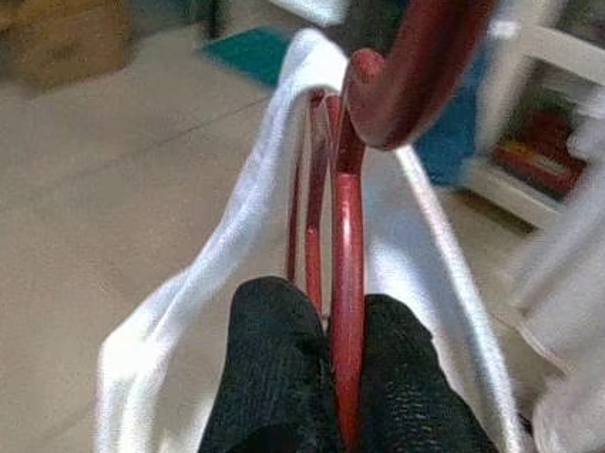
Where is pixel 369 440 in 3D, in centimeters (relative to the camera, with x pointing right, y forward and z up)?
(0.7, 6.2, -2.4)

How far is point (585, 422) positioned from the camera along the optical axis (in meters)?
0.723

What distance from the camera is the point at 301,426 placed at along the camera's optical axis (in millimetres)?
60

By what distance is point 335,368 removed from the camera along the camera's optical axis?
0.239 feet

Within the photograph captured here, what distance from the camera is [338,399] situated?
6.9 cm

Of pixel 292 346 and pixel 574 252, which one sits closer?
pixel 292 346

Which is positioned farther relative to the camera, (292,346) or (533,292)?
(533,292)

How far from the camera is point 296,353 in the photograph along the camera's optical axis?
0.228ft

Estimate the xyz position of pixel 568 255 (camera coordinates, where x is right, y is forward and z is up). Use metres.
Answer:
(0.356, 0.783, -0.040)

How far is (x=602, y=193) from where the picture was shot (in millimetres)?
743

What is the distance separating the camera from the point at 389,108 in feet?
0.211

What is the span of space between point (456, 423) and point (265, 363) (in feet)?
0.074

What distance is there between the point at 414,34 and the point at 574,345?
81.6cm

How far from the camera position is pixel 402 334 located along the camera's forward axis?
7.6 centimetres

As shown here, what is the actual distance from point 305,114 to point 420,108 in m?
0.067

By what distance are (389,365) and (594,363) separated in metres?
0.765

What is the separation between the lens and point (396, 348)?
0.239ft

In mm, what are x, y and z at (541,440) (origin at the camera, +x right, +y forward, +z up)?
(315, 754, -284)

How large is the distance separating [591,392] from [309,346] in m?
0.764
